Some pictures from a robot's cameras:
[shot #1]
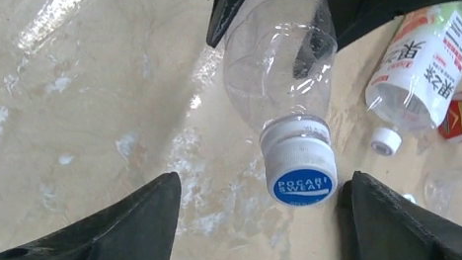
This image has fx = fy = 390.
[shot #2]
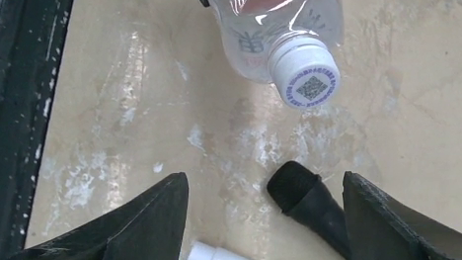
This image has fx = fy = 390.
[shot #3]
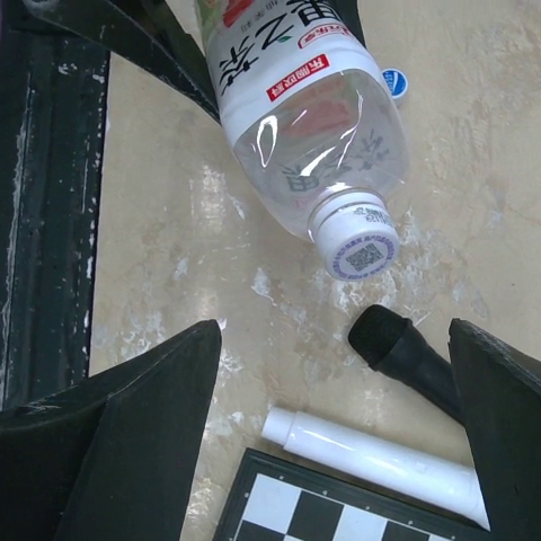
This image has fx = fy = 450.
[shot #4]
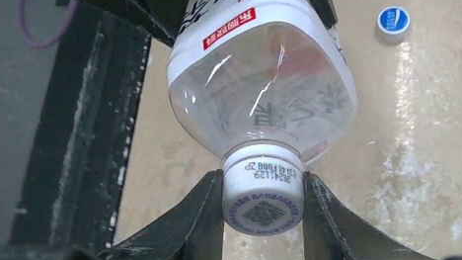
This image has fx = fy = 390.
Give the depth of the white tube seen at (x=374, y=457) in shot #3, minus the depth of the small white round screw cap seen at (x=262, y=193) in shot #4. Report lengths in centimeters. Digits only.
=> 21.0
